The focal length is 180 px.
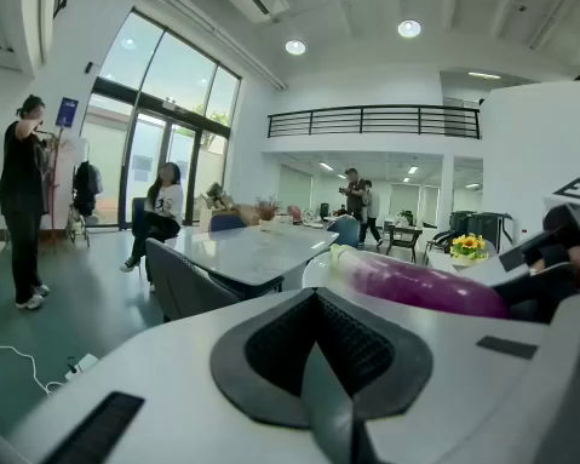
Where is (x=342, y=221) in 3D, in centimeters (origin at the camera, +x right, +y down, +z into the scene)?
(60.3, -11.9, 207.7)

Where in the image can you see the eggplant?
(419, 285)

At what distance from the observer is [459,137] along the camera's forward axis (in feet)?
9.140

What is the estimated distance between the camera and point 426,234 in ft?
11.570

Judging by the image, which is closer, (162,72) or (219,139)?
(162,72)

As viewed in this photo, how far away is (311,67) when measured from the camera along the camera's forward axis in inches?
165.32

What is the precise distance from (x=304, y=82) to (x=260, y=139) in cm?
230.9

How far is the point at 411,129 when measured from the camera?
3.463 meters

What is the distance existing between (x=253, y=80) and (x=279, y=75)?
3.036ft

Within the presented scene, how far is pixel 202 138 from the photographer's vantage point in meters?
4.077

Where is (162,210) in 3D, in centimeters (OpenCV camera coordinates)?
(-139.9, -19.6, 183.5)

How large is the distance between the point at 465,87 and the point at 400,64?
2349 mm

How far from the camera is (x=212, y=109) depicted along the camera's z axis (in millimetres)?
4013

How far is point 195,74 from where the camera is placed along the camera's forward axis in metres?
3.277

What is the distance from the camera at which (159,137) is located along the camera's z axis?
3218mm

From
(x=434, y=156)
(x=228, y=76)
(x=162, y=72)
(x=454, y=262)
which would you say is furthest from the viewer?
(x=228, y=76)

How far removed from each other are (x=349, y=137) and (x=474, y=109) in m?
3.255

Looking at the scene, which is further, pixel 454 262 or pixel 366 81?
pixel 366 81
